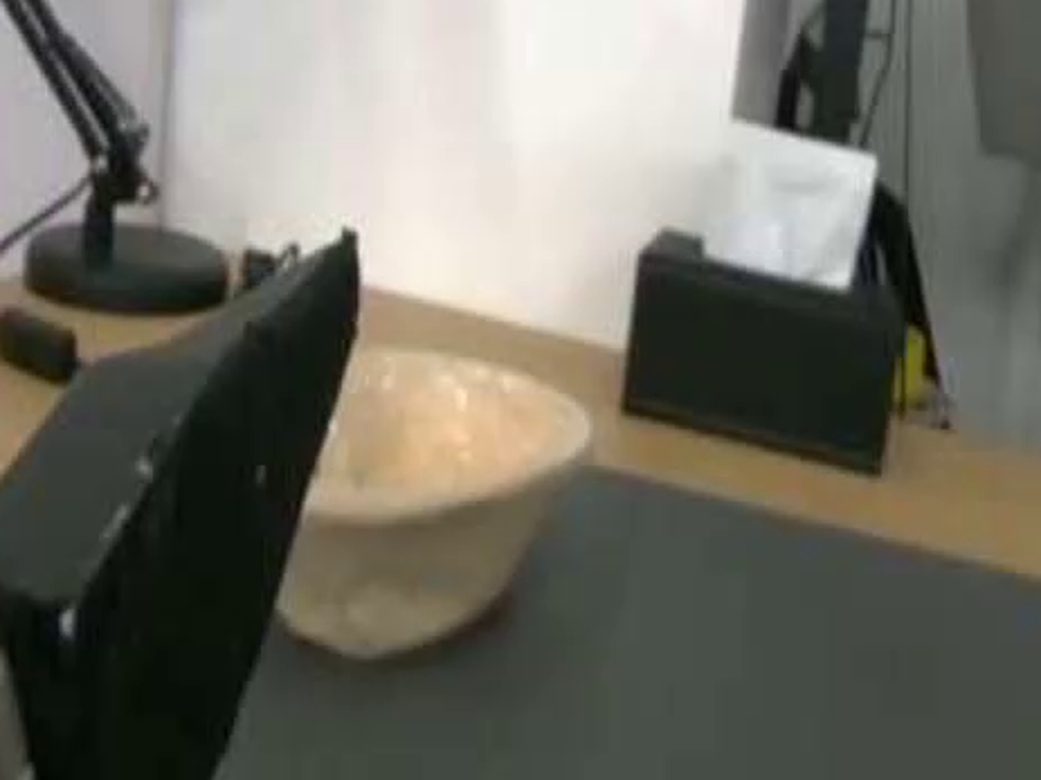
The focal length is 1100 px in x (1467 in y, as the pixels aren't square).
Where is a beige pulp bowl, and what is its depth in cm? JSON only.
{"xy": [403, 502], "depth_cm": 42.3}
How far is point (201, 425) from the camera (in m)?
0.094
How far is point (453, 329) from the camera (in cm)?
95.3
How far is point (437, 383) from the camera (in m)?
0.584
